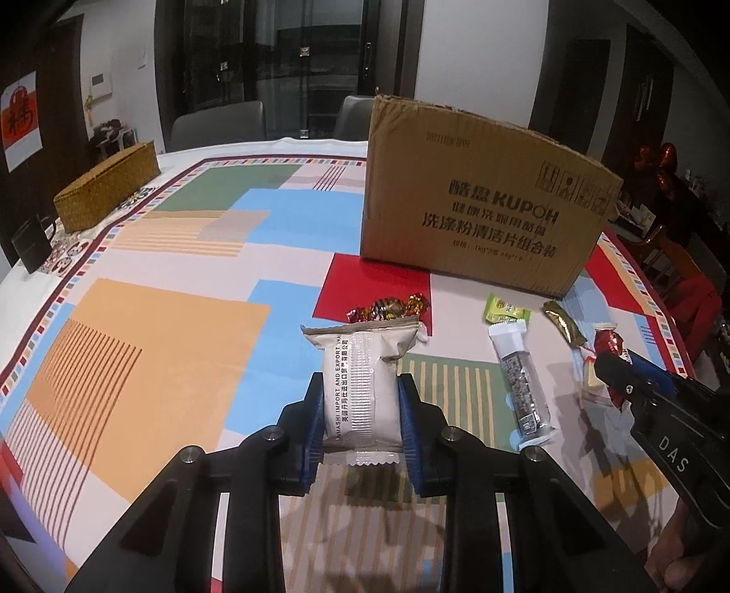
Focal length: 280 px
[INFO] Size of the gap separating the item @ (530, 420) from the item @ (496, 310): 38 mm
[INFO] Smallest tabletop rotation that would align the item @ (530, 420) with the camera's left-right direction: 87°
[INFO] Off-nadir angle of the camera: 45°
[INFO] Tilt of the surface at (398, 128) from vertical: 3°
